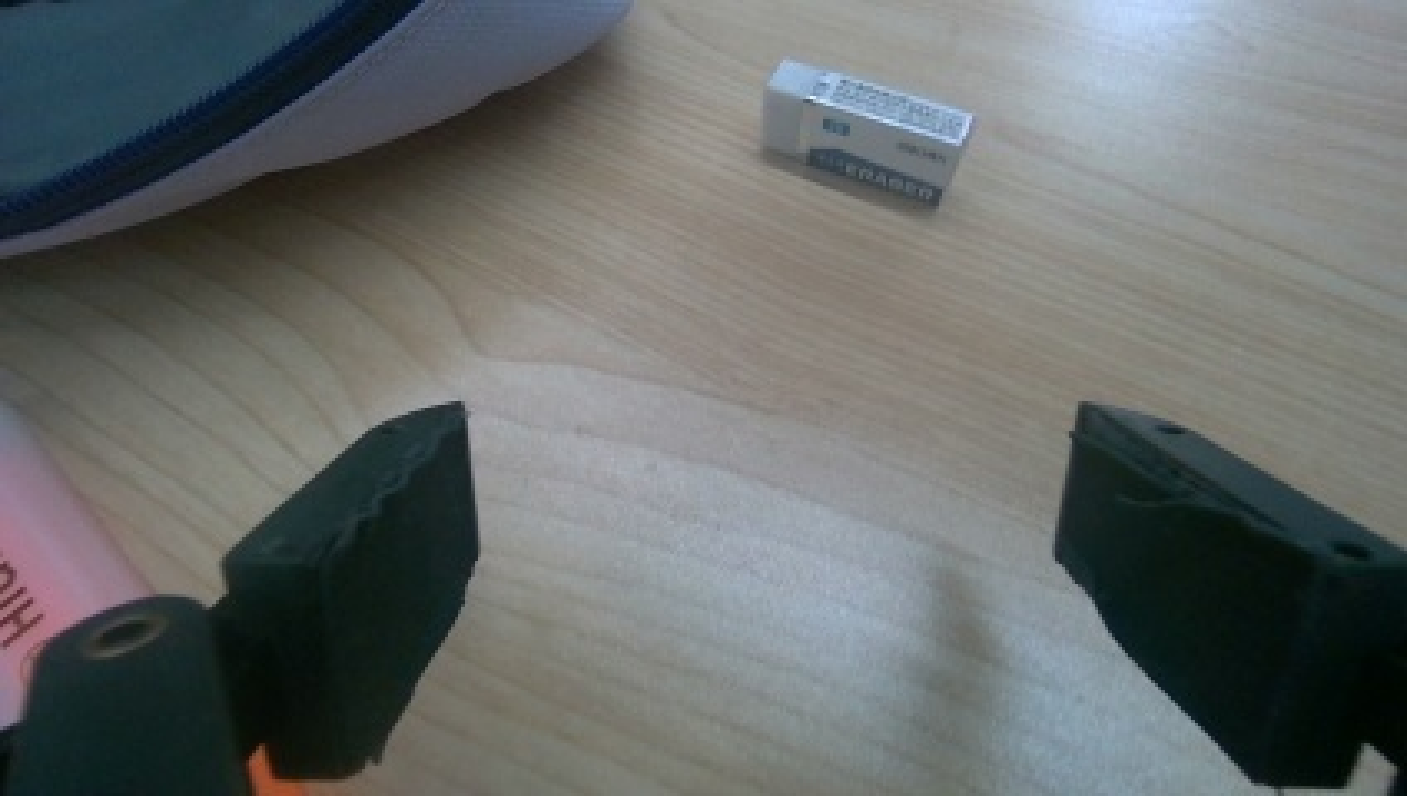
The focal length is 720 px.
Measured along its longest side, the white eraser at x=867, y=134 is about 4.3 cm.
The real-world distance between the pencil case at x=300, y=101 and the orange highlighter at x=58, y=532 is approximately 8.0 cm.
